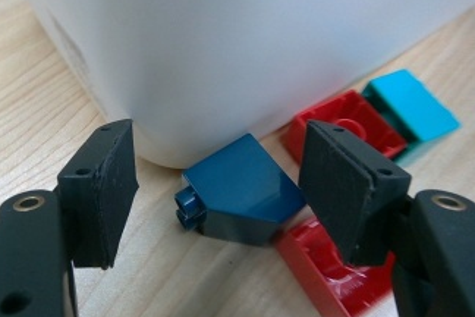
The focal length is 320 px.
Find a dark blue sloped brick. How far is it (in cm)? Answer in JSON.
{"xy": [244, 191], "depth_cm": 10.7}
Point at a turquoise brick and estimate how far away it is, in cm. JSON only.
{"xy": [414, 104], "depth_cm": 12.3}
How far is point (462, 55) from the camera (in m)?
0.179
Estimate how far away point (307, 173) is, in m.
0.103
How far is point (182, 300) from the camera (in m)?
0.115
